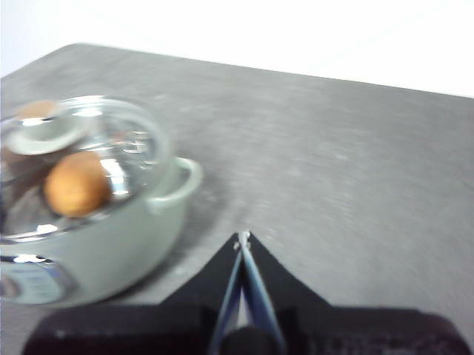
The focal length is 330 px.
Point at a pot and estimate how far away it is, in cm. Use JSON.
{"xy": [63, 260], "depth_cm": 30.3}
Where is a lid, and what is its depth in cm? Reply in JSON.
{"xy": [99, 148], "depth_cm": 45.7}
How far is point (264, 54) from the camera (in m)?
0.790
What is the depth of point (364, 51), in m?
0.703
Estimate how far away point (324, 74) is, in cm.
76.7
